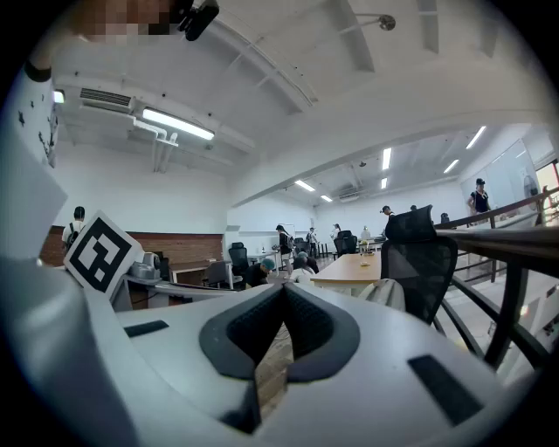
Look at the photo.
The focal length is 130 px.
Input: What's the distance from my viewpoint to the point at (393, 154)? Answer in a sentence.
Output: The camera sees the point at (393, 154) at a depth of 3.48 meters.
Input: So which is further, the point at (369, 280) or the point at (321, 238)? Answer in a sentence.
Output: Looking at the point at (369, 280) and the point at (321, 238), the one further back is the point at (321, 238).
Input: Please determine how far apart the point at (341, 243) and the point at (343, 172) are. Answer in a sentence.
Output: In the real scene, the point at (341, 243) and the point at (343, 172) are separated by 3.35 meters, point to point.
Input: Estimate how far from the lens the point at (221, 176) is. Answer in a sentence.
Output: The picture puts the point at (221, 176) at a depth of 3.72 meters.
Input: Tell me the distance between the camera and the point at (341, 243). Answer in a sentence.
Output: Relative to the camera, the point at (341, 243) sits at a depth of 2.82 meters.
